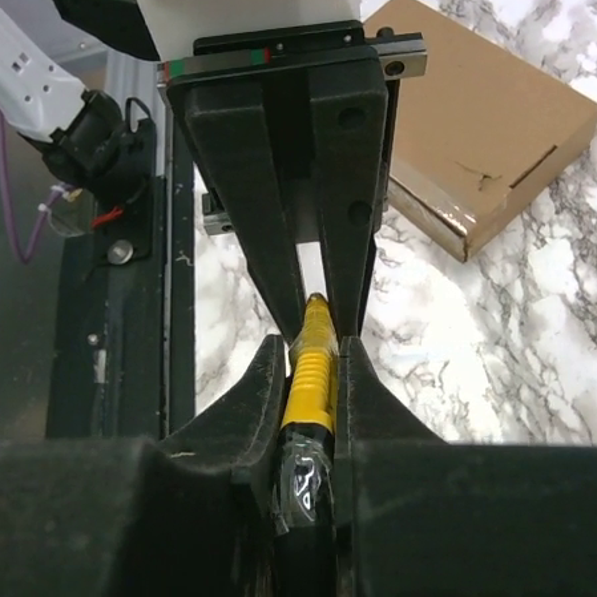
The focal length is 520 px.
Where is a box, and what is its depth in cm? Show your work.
Position in the image: (488, 128)
Opposite edges: (401, 211), (499, 48)
Size in pixels = sqrt((499 - 401)^2 + (211 - 48)^2) = 190 px
Physical size: about 19.2 cm
Distance = focal length * physical size / size in pixels = 520 * 19.2 / 190 = 52.5 cm
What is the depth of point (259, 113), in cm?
14.1
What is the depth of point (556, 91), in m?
0.489
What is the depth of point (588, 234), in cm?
49.3
